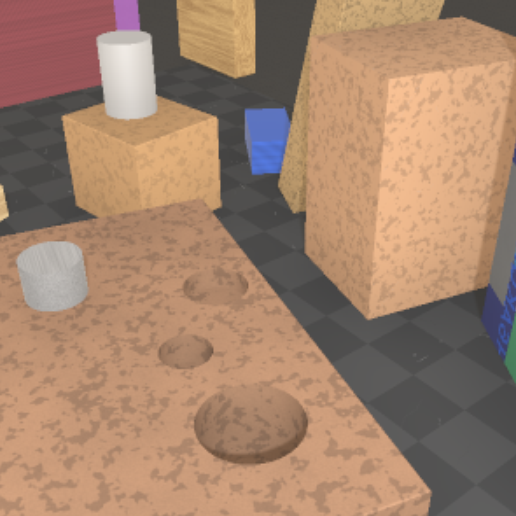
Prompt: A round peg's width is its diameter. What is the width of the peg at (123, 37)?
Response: 27mm

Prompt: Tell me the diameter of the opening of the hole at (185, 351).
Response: 18mm

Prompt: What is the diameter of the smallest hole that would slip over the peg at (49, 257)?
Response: 23mm

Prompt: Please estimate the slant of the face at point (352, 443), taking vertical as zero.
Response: 90°

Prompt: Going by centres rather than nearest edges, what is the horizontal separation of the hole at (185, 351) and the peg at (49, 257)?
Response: 62mm

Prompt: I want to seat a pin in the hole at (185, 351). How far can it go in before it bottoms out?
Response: 12mm

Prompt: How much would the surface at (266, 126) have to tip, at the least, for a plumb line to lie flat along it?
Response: 90°

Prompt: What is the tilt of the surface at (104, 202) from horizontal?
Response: 90°

